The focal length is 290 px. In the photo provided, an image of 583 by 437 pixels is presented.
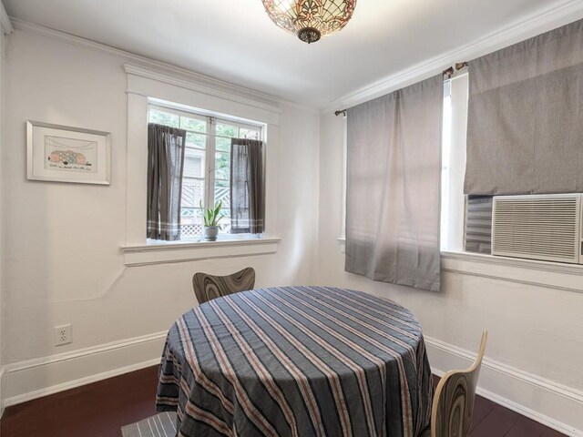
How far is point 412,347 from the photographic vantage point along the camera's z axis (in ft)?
3.63

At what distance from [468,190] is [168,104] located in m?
2.44

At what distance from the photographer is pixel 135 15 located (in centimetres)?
177

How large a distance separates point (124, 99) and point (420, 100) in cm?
231

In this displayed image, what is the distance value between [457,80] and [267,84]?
1576mm

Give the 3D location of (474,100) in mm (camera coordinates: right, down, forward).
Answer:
(1262, -815, 2004)

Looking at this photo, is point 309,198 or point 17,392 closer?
point 17,392

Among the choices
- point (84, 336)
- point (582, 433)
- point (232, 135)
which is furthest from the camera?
point (232, 135)

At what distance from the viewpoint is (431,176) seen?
89.0 inches

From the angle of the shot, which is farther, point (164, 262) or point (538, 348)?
point (164, 262)

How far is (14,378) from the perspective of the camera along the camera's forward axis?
185 centimetres

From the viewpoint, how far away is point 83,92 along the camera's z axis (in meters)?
2.05

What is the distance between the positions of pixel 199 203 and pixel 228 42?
133 cm

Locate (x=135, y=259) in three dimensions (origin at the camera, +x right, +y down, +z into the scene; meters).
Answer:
(-1.22, 0.32, 2.27)

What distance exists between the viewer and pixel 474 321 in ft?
6.79

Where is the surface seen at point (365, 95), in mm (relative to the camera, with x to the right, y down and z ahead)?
(723, -1202, 2824)

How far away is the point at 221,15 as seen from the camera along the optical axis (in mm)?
1763

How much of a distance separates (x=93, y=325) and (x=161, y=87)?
6.24 ft

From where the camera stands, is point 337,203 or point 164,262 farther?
point 337,203

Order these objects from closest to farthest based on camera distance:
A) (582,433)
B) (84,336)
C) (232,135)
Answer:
(582,433) → (84,336) → (232,135)

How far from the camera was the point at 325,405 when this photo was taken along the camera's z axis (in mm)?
890

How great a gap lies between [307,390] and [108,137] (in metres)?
2.19

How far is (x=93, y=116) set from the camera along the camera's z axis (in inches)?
82.4
